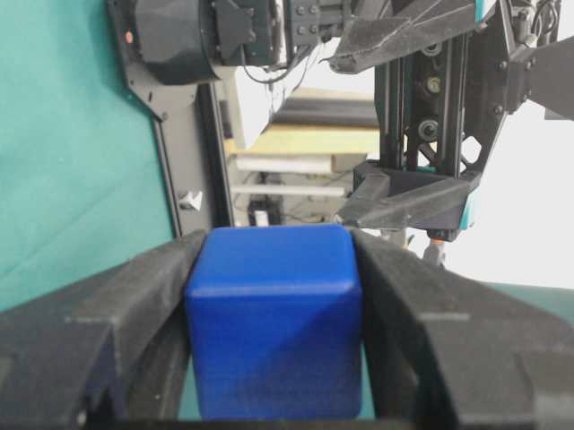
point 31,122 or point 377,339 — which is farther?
point 31,122

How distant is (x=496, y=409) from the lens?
0.078 meters

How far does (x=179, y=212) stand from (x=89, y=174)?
16.7 centimetres

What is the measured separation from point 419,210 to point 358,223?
0.042 m

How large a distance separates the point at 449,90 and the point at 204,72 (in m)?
0.336

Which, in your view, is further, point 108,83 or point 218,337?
point 108,83

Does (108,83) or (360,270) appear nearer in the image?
(360,270)

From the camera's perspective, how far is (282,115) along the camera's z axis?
65.47 inches

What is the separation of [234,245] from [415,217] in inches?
6.17

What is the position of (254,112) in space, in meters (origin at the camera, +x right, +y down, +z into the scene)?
(-0.047, -0.183, 0.960)

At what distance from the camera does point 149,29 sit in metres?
0.562

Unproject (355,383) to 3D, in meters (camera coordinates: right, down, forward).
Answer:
(0.016, 0.035, 0.129)

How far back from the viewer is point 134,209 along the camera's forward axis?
617 mm

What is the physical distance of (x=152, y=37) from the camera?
566 millimetres

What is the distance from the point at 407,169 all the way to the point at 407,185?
0.048 feet

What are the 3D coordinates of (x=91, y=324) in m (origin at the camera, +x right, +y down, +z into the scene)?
(-0.029, 0.015, 0.089)

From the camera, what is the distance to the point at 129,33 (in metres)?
0.555

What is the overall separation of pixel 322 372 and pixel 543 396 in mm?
56

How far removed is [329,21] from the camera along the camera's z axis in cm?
54.9

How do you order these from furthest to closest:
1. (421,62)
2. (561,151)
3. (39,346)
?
(561,151) → (421,62) → (39,346)

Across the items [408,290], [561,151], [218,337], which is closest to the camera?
[408,290]

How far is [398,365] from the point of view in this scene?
121mm

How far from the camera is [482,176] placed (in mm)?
306
